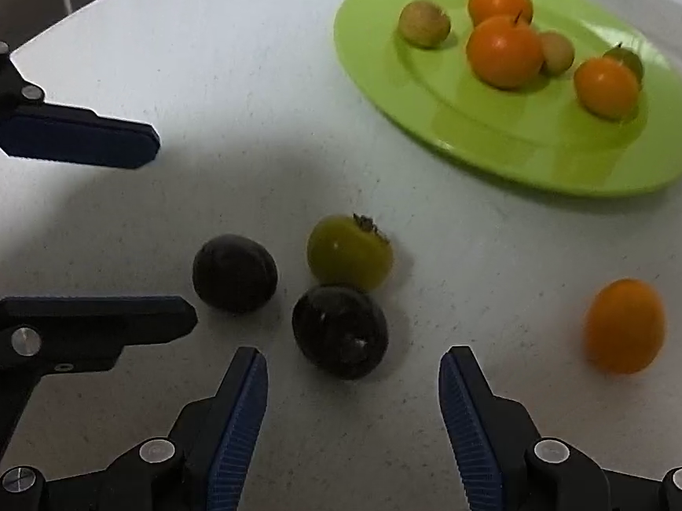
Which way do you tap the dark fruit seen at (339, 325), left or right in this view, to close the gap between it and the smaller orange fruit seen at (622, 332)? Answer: Right.
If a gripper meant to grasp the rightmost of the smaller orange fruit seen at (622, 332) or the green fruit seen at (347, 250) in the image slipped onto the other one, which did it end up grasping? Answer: The green fruit.
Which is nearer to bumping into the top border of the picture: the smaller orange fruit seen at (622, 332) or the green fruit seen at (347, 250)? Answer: The green fruit.
